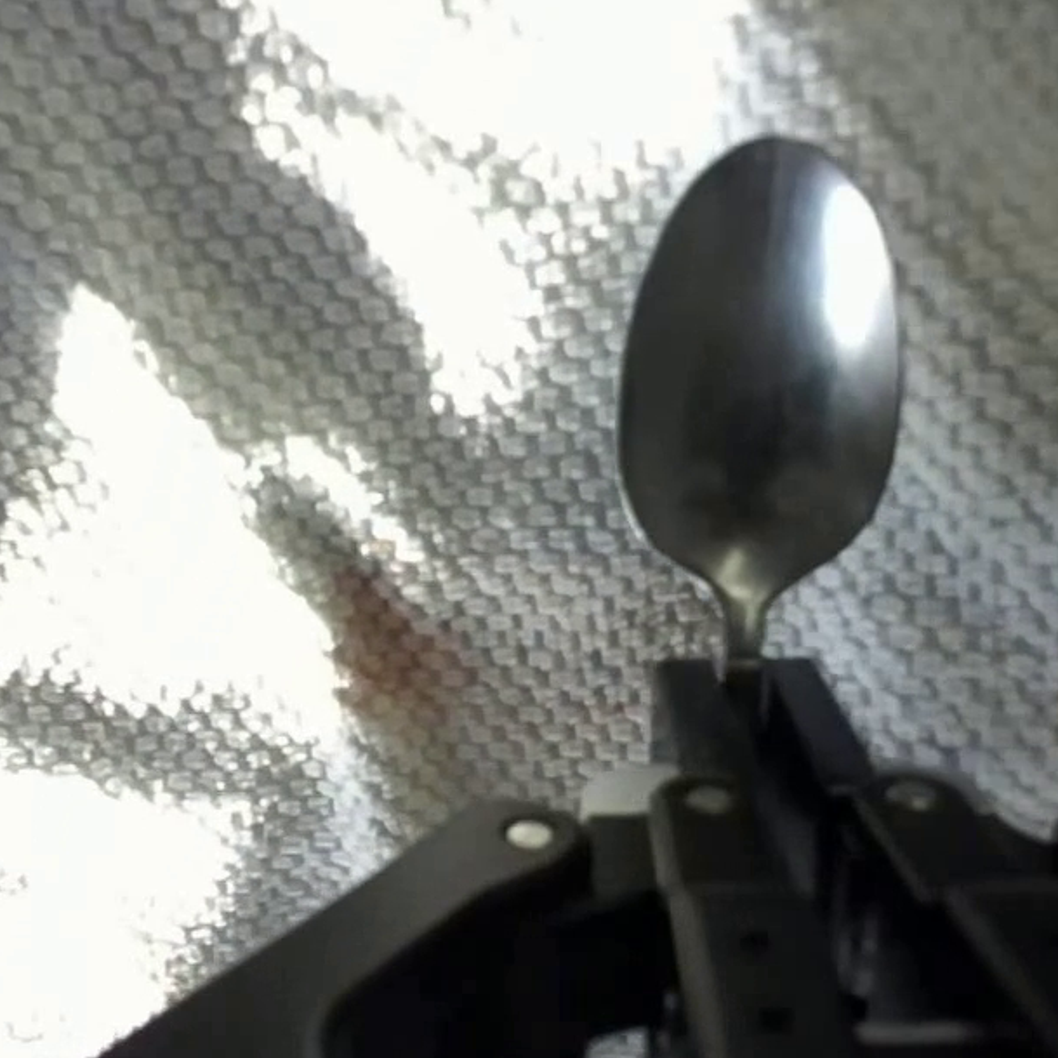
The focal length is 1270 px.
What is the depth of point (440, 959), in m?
0.10
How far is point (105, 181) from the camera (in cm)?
18.0
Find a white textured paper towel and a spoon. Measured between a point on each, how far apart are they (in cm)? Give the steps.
White textured paper towel: pixel (13, 315), depth ≈ 19.3 cm
Spoon: pixel (761, 370), depth ≈ 15.4 cm
Difference in the image plane ≈ 10.7 cm
Depth difference = 19.3 − 15.4 = 3.9 cm
Straight-line distance = √(difference in the image plane² + depth difference²) = √(10.7² + 3.9²) = 11.4 cm
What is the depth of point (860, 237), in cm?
15.0
